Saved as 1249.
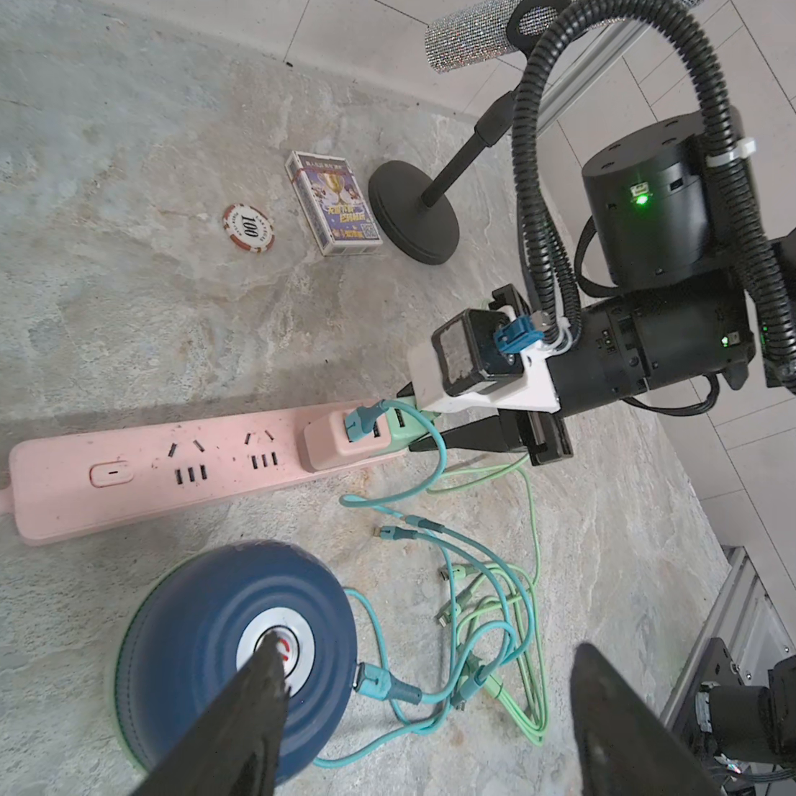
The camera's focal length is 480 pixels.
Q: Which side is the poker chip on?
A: Left.
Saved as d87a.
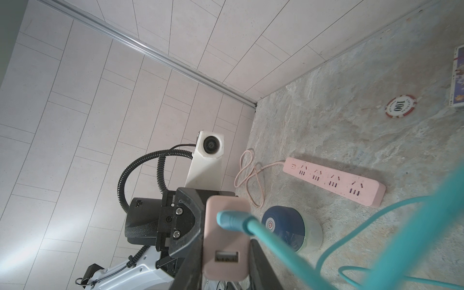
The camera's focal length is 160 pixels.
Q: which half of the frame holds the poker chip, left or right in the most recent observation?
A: Right.
